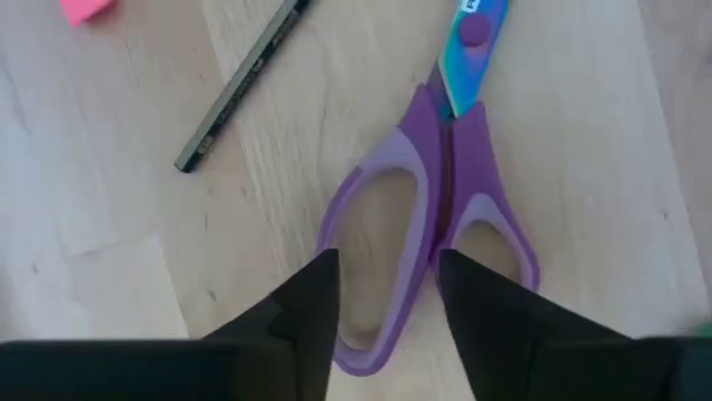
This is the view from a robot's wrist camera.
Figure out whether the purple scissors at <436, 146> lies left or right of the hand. right
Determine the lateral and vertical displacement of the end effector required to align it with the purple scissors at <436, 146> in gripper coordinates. right by 13 mm, up by 35 mm
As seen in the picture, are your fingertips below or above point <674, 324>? above
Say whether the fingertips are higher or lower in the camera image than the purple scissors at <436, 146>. lower
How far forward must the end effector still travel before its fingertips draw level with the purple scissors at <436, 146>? ~8 mm
